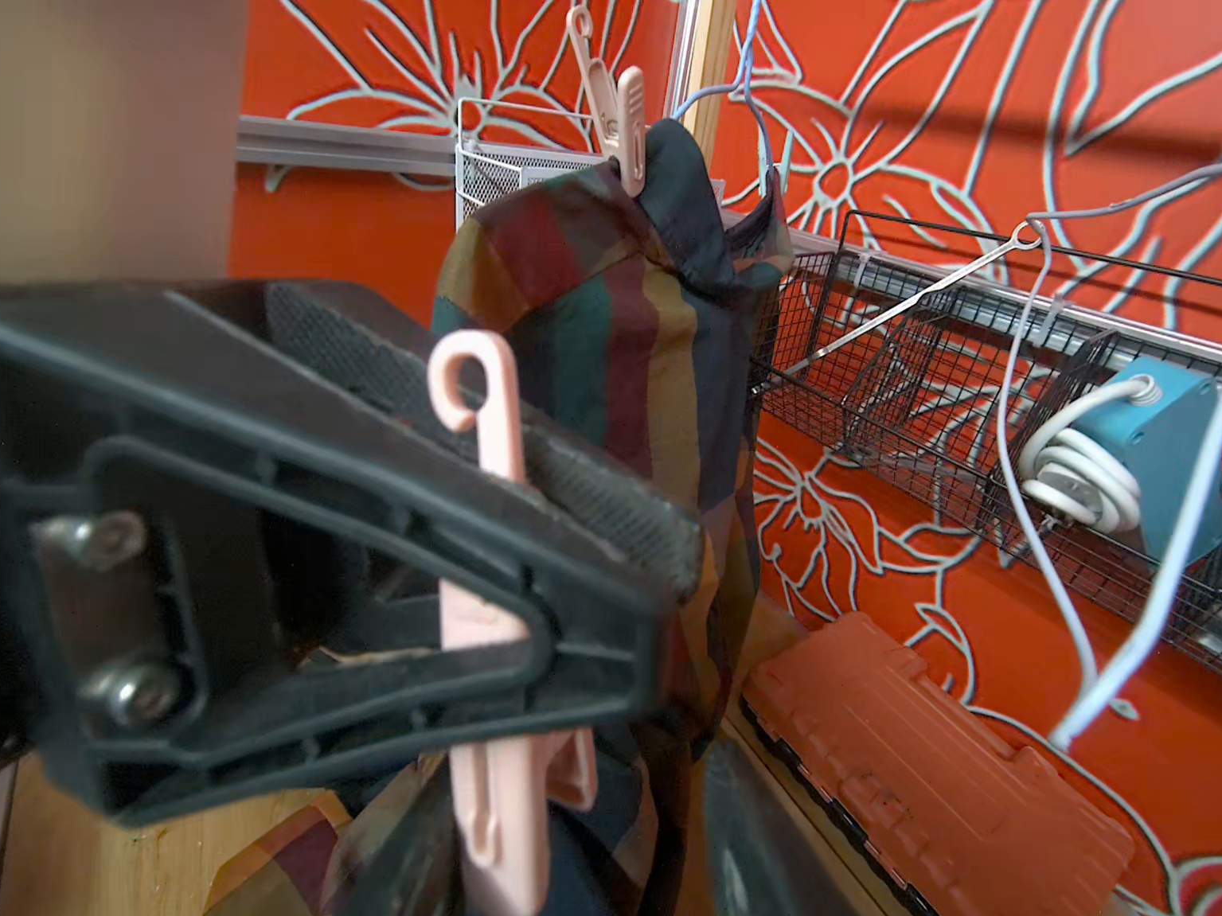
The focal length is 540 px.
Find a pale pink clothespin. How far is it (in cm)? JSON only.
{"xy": [614, 107], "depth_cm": 25.4}
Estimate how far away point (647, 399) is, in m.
0.349
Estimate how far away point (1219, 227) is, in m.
0.350
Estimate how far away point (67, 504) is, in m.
0.060
